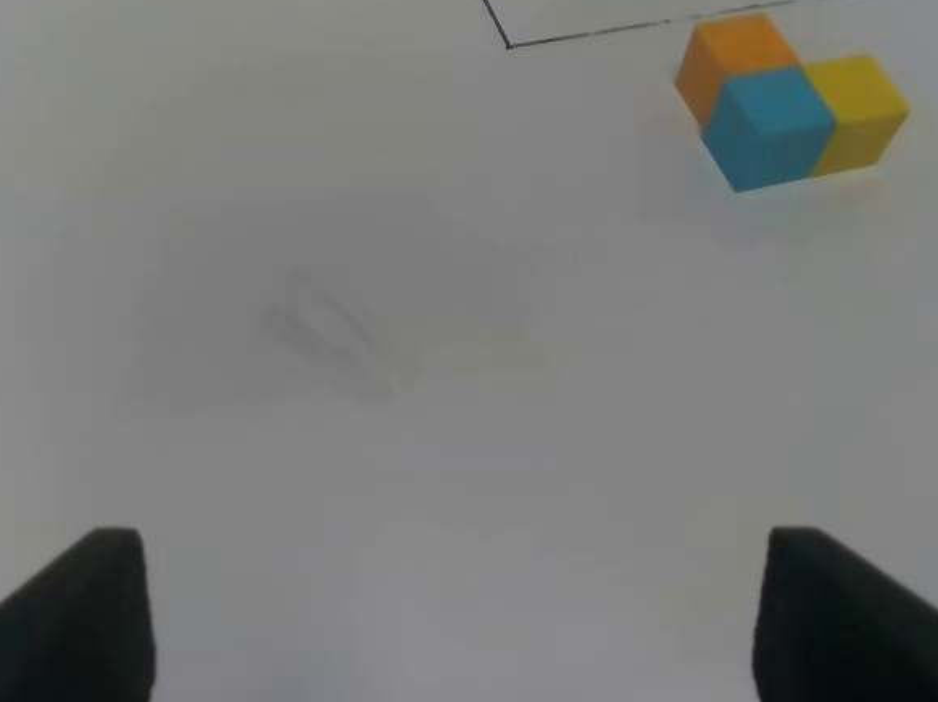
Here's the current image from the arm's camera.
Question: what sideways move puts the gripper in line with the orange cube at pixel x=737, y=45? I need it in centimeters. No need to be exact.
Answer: My estimate is 14 centimeters to the right.

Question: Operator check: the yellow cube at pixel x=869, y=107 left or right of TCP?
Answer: That's right.

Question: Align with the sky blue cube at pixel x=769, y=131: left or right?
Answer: Pretty sure it's right.

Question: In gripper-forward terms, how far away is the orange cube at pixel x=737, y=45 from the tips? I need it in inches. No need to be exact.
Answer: That'd be 15 inches.

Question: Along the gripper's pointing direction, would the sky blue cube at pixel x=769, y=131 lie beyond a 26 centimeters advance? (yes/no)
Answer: Yes.

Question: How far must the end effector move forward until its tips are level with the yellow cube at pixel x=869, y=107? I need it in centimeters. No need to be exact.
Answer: Roughly 35 centimeters ahead of the tips.

